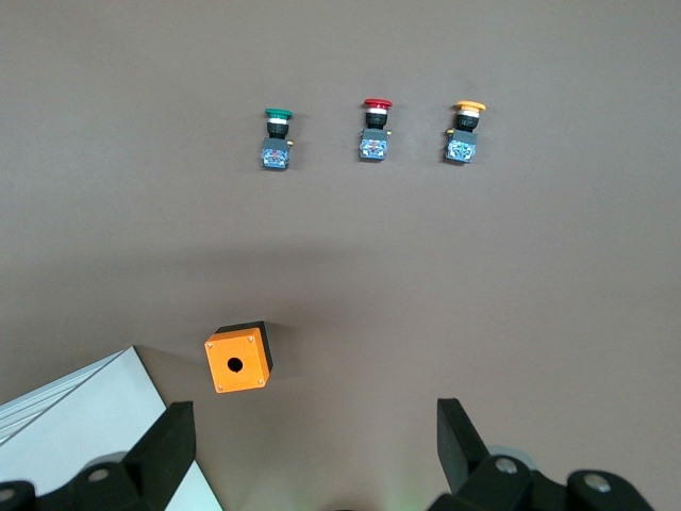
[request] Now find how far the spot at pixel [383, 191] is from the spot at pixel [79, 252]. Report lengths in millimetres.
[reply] 464 mm
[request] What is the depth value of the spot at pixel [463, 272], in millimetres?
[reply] 602 mm
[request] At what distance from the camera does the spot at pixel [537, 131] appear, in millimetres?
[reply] 562 mm
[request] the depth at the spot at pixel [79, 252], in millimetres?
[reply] 615 mm
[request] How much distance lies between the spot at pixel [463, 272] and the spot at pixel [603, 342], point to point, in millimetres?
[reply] 242 mm
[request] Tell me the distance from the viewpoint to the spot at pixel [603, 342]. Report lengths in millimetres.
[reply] 615 mm
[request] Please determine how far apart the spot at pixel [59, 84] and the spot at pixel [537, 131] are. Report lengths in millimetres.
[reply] 669 mm
